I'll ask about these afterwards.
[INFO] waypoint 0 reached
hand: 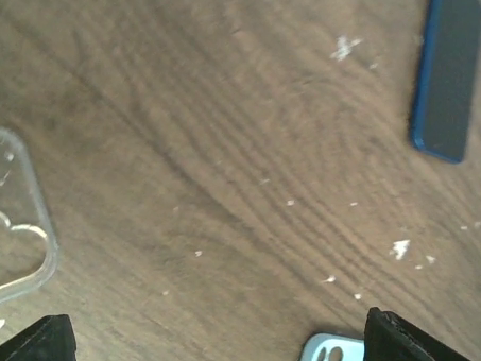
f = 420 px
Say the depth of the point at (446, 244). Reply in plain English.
Its depth is about 15 inches.
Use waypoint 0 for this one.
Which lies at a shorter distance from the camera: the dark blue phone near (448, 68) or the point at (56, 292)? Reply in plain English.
the point at (56, 292)
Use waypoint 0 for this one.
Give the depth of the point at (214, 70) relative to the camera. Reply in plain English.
10 inches.
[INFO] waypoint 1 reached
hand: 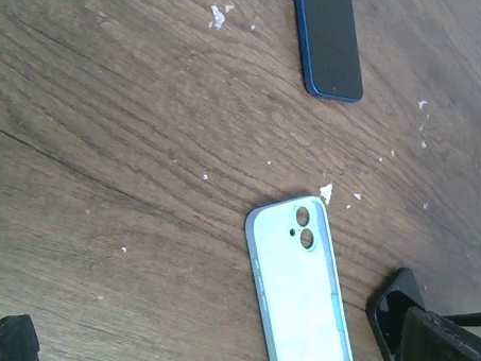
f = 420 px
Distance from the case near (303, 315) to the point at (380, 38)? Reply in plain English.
Straight line: 11 inches.
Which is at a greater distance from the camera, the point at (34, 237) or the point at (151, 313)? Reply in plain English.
The point at (151, 313), by depth.
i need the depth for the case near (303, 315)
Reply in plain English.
13 inches or so.
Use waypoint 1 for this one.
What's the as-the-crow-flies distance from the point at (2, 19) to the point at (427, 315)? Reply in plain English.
Roughly 9 inches in a straight line.
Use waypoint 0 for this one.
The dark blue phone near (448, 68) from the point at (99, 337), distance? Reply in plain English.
Just about 13 inches.
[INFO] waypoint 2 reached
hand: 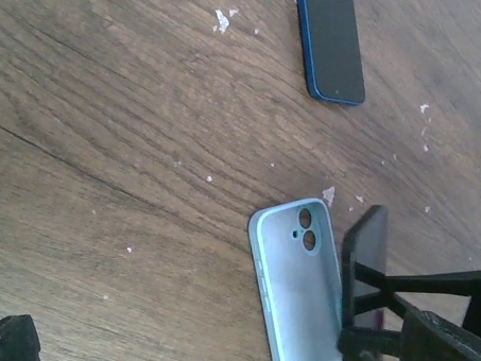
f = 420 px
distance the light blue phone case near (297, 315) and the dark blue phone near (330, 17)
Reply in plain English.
About 10 inches.
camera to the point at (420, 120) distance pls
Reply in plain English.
18 inches from the camera.
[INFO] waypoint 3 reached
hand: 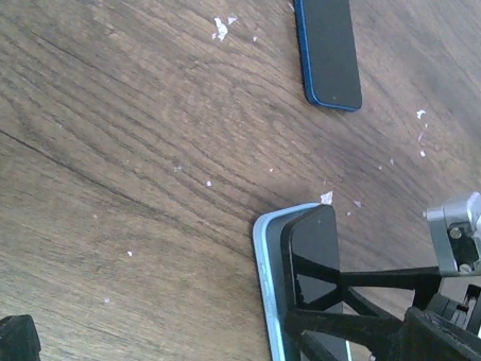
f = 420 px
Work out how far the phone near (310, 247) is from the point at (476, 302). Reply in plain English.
4 inches
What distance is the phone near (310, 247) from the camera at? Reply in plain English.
Approximately 12 inches.
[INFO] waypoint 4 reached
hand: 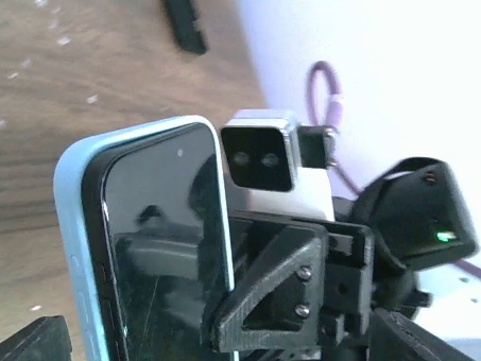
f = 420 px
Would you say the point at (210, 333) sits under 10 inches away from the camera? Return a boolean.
True
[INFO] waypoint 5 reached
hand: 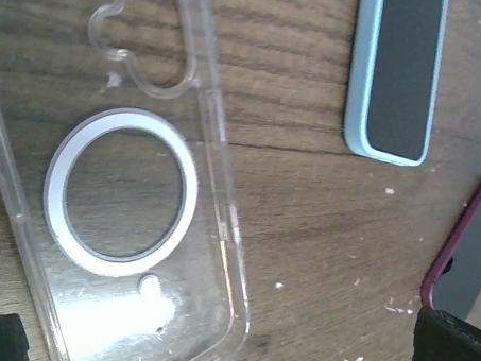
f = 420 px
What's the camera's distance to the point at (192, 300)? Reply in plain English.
The camera is 6 inches from the point at (192, 300).
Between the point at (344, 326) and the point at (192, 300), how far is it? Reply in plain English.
Approximately 5 inches.
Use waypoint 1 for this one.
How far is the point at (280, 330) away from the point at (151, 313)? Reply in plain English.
Around 4 inches, point to point.
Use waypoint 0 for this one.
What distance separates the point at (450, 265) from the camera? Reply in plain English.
It's about 15 inches away.
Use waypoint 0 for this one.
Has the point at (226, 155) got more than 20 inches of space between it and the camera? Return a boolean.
False
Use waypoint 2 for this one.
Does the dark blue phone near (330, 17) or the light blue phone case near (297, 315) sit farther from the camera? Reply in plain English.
The dark blue phone is more distant.
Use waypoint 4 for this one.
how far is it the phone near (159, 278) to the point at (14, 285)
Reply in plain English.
My estimate is 9 inches.
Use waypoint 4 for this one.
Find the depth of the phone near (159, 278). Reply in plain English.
Looks like 6 inches.
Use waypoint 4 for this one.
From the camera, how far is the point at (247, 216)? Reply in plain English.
10 inches from the camera.
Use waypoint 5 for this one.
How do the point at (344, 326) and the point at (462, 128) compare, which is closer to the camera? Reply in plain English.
The point at (344, 326) is closest.
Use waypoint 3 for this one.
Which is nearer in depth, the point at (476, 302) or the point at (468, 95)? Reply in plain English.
Looks like the point at (476, 302).
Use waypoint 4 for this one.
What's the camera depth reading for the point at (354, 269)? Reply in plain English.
About 9 inches from the camera.
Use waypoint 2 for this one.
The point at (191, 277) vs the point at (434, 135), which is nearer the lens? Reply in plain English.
Should be the point at (191, 277).
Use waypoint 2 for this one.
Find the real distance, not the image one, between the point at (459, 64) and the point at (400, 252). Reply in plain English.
roughly 11 inches
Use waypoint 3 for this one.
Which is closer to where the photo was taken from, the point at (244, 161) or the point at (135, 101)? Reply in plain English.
The nearer one is the point at (135, 101).
